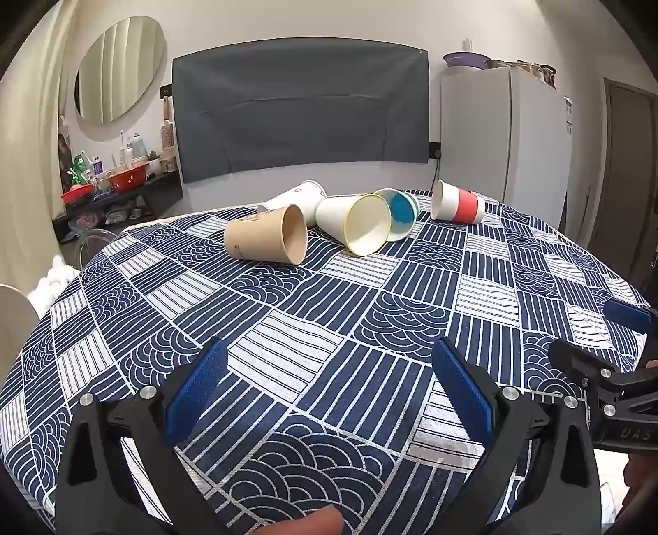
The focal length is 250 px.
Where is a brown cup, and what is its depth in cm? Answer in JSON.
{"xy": [267, 240], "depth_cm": 26.0}
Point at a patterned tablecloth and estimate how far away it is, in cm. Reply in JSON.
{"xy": [313, 313], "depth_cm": 22.2}
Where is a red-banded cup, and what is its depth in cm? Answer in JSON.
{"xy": [457, 202], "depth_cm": 37.9}
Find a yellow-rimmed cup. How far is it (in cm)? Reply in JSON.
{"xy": [357, 224], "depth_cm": 31.1}
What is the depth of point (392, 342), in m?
0.190
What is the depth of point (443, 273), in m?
0.274
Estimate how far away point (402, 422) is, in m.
0.129
